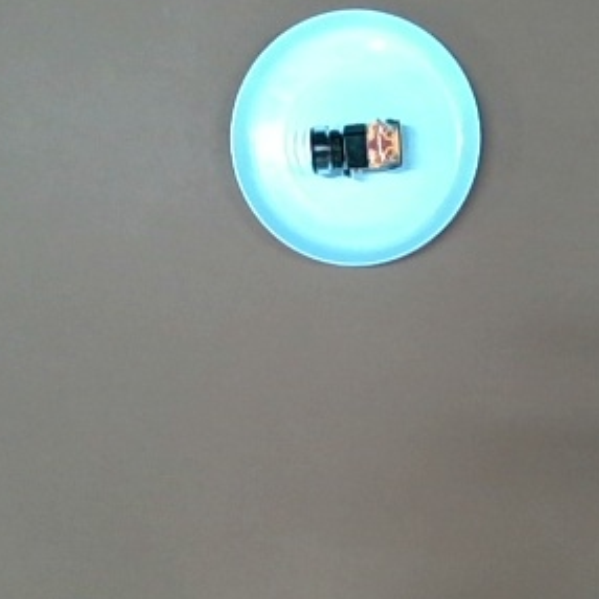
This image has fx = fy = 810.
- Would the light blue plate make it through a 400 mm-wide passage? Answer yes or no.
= yes
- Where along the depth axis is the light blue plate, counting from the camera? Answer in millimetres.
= 604
